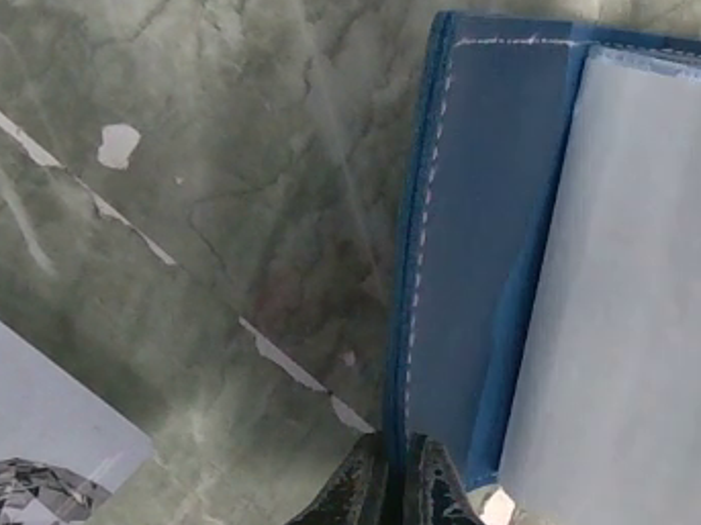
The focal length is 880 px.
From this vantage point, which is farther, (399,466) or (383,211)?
(383,211)

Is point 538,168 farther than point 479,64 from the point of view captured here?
Yes

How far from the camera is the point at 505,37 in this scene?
0.163 metres

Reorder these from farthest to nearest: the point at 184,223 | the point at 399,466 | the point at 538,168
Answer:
the point at 538,168
the point at 184,223
the point at 399,466

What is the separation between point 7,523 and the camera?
0.465 feet

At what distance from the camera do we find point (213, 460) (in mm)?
169

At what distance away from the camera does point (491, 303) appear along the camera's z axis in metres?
0.183

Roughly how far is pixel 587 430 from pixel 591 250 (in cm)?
3.9

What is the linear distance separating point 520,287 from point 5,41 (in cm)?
10.9

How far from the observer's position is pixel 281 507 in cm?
17.9

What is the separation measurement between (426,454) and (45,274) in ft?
0.219

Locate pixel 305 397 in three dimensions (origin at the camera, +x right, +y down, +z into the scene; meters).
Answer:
(-0.008, 0.027, 0.175)

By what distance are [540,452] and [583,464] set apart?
0.035 ft

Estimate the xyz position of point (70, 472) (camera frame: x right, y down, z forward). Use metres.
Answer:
(-0.045, 0.034, 0.145)

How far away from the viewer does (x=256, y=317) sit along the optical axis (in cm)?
16.5

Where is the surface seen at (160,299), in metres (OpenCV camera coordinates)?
(-0.032, 0.007, 0.155)

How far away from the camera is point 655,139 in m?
0.171

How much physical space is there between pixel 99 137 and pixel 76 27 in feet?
0.053

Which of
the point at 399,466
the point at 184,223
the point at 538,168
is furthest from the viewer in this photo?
the point at 538,168

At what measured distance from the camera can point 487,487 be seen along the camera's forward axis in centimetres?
20.5

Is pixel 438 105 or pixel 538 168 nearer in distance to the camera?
pixel 438 105

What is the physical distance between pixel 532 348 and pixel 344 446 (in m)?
0.047

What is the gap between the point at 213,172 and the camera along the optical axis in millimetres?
153
